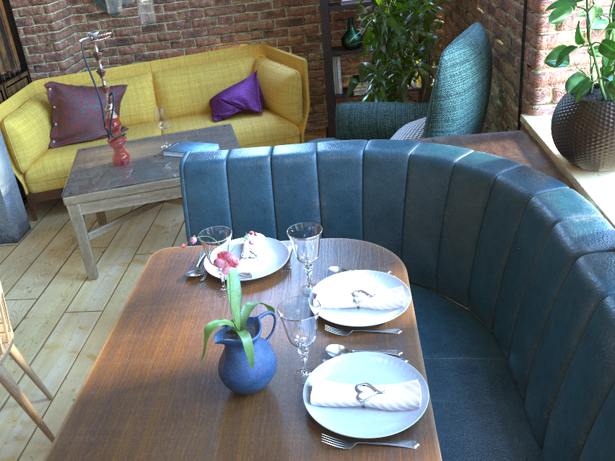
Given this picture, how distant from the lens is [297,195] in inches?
93.7

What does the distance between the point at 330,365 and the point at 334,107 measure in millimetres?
3239

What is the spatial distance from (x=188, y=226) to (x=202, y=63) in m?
2.46

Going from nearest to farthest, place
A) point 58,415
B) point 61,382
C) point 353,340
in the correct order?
point 353,340, point 58,415, point 61,382

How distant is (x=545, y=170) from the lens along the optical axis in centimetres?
210

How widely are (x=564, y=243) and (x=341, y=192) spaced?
2.91ft

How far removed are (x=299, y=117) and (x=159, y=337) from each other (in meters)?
2.71

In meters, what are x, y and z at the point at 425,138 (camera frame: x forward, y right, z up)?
(2.46, 0.44, 0.35)

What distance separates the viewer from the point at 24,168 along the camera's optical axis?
153 inches

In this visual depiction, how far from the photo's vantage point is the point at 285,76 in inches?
161

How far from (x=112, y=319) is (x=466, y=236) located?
1.70 m

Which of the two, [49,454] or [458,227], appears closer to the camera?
[49,454]

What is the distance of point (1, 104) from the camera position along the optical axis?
383cm

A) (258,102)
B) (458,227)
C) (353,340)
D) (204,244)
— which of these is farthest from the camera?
(258,102)

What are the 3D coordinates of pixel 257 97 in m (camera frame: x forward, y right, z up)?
(4.35, -0.35, 0.92)

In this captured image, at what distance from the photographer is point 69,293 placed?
10.5ft

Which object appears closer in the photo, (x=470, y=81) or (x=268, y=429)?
(x=268, y=429)

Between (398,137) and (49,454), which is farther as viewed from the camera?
(398,137)

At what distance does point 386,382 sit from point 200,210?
1.20m

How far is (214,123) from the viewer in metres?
4.24

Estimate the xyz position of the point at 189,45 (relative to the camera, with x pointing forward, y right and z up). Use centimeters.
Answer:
(468, -89, 139)

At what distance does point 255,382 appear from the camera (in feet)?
4.62

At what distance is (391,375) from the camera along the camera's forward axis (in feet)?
4.84
